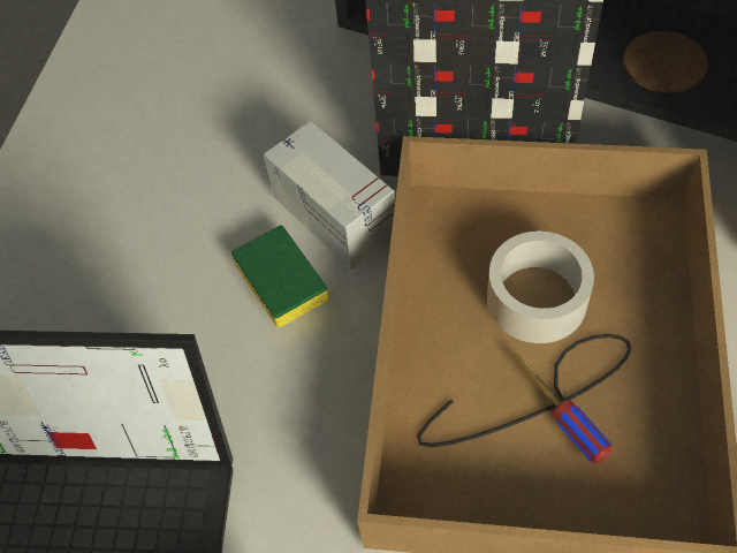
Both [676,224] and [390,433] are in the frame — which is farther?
[676,224]

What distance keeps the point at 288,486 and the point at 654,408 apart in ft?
1.121

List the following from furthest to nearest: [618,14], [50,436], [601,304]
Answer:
[618,14], [601,304], [50,436]

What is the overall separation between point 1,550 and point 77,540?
0.067m

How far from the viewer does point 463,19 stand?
823 millimetres

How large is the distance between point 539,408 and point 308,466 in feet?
0.720

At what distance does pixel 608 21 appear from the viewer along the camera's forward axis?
110.5 centimetres

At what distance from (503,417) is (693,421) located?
171mm

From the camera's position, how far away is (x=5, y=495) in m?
0.841

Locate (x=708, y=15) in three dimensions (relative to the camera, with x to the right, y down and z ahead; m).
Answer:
(0.400, -0.307, 1.100)

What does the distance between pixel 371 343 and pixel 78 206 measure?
14.53 inches

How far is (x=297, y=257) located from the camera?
94.3 cm

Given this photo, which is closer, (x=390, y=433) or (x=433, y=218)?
(x=390, y=433)

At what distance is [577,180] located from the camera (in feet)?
3.188

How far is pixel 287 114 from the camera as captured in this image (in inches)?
42.49

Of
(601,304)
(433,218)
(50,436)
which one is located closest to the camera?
(50,436)

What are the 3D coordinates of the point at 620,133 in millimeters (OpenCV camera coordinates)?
(278, -159, 1034)

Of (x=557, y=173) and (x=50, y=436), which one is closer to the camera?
(x=50, y=436)

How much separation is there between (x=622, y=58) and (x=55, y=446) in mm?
738

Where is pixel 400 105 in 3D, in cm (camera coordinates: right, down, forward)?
(3.1, -16.9, 92.4)

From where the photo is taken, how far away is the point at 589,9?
2.629 feet

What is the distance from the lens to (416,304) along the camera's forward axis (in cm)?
93.1

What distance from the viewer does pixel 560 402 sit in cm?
84.8
